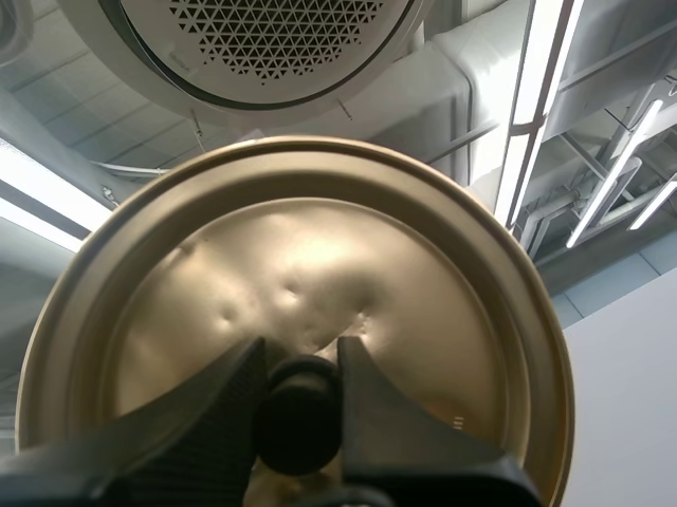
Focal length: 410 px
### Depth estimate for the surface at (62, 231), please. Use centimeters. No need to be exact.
Approximately 141 centimeters.

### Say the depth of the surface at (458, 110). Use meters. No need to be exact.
Approximately 1.80 meters.

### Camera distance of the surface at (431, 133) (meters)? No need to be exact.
Approximately 1.86 meters.

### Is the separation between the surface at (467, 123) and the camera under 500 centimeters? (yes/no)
Yes.

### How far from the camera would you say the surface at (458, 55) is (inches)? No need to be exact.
Approximately 69 inches.

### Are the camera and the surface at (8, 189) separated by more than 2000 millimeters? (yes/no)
No.

